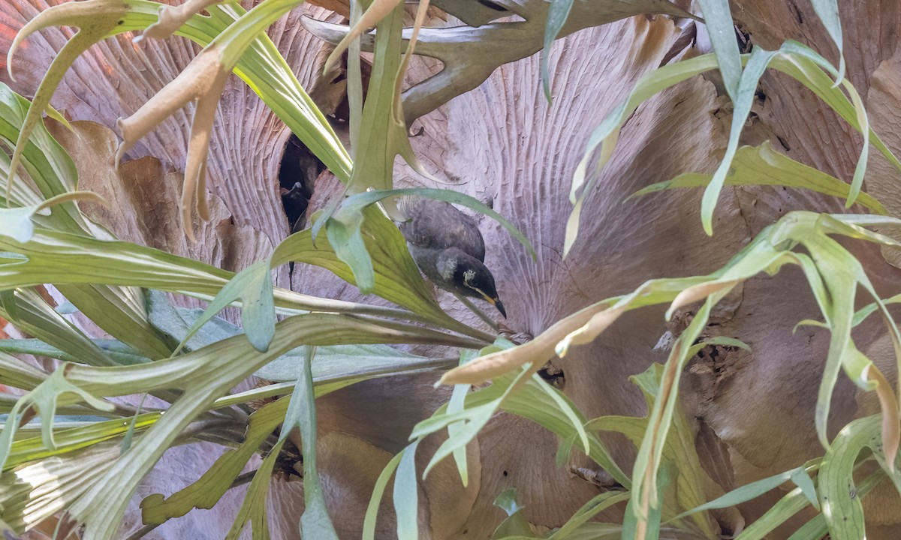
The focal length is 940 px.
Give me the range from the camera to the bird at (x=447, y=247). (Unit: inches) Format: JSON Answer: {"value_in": 24.6}
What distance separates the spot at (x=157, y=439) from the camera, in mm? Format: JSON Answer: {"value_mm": 527}
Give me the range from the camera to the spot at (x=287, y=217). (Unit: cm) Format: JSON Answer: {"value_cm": 76.4}
